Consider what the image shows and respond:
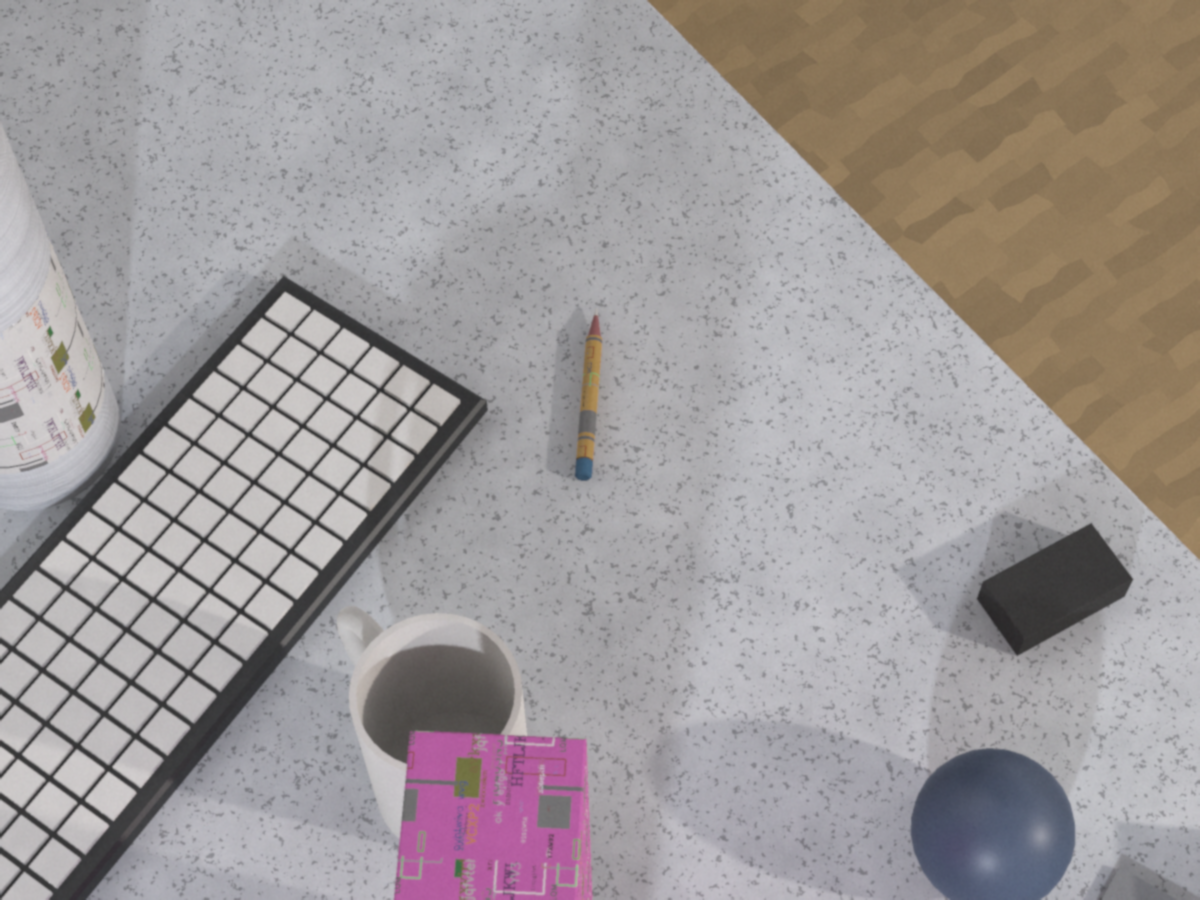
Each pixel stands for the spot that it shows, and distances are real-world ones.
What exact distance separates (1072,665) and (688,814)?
0.647ft

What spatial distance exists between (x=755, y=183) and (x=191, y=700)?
0.405 m

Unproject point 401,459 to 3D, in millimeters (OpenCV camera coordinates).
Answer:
(-97, 5, 1071)

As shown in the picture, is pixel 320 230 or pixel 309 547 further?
pixel 320 230

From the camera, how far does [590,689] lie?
1.032 m

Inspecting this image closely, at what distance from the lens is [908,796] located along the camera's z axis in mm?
1007

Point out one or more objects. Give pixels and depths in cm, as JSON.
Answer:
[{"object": "pen", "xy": [589, 402], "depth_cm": 109.5}, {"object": "ball", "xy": [993, 827], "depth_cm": 92.7}]

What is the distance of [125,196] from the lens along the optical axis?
1.166m

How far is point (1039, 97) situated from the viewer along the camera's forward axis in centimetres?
208.0

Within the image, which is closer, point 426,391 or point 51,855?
point 51,855

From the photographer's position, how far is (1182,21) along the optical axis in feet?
6.961

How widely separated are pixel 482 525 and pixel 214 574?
132 mm

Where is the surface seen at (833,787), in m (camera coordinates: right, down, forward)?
(0.108, 0.156, 1.009)

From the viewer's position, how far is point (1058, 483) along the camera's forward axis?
3.548 ft

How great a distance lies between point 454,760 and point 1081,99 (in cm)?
151.4

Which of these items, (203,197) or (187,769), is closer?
(187,769)

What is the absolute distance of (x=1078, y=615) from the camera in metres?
1.036

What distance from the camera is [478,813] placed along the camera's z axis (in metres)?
0.711
